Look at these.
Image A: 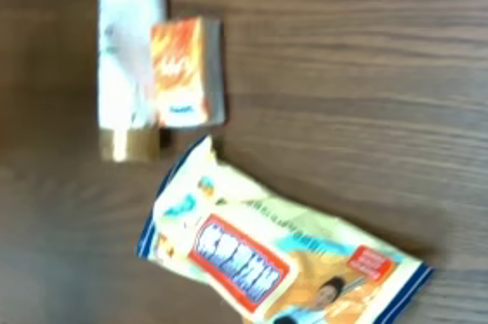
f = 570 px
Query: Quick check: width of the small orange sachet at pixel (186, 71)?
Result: Around 5.5 centimeters.
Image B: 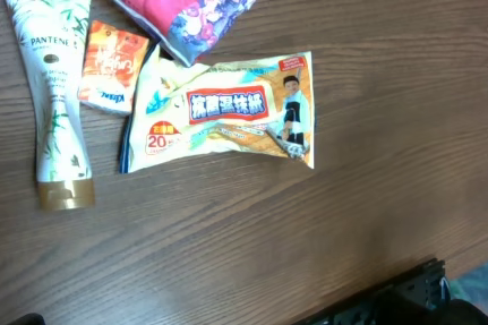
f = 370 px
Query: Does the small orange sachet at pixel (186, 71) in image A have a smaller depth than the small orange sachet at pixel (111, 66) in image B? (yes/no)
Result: No.
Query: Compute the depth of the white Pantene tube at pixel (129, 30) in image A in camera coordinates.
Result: Around 41.8 centimeters.
